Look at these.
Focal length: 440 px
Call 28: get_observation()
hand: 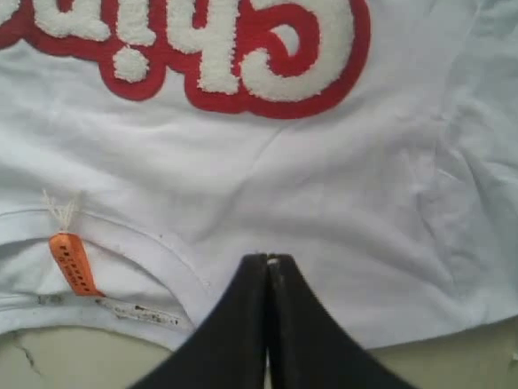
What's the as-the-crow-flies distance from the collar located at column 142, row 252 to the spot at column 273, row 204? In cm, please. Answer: about 8.9 centimetres
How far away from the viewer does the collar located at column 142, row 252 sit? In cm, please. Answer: about 28.0 centimetres
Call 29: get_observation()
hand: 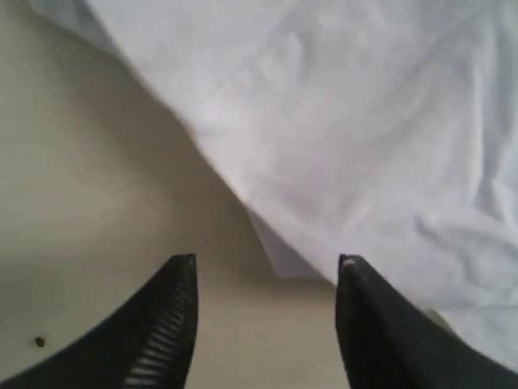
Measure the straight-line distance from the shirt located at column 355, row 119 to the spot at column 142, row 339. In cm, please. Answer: about 10.5 centimetres
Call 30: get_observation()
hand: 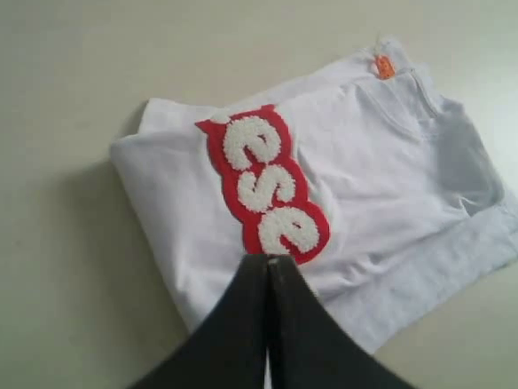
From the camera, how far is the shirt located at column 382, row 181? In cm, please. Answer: about 37.7 centimetres
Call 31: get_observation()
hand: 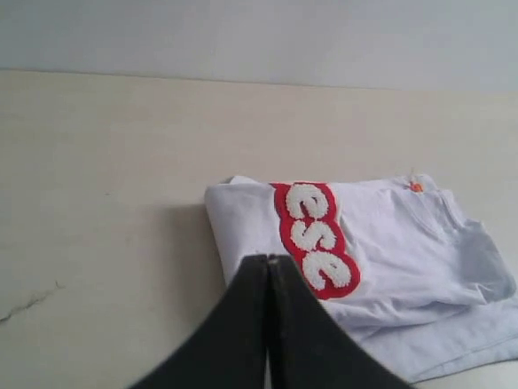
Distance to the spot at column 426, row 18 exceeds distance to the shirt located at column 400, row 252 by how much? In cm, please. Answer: about 20.9 centimetres
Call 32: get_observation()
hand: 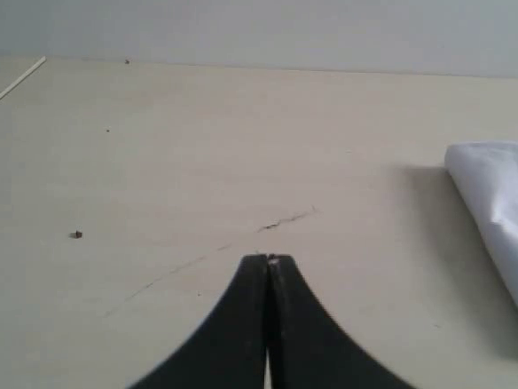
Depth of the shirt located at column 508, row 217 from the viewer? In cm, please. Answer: about 36.1 centimetres
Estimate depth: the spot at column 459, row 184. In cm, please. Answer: about 41.5 centimetres
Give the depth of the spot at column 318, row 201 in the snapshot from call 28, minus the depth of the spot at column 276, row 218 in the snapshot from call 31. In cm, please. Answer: -16.9 centimetres
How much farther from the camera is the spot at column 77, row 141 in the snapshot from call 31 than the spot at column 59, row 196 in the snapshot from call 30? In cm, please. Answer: 16.8 centimetres
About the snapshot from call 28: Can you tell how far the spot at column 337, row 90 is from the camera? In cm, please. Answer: about 24.2 centimetres
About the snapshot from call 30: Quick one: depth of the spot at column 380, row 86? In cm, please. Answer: about 40.1 centimetres
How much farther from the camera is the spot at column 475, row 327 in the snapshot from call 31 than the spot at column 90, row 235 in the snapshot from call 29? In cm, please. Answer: 27.6 centimetres
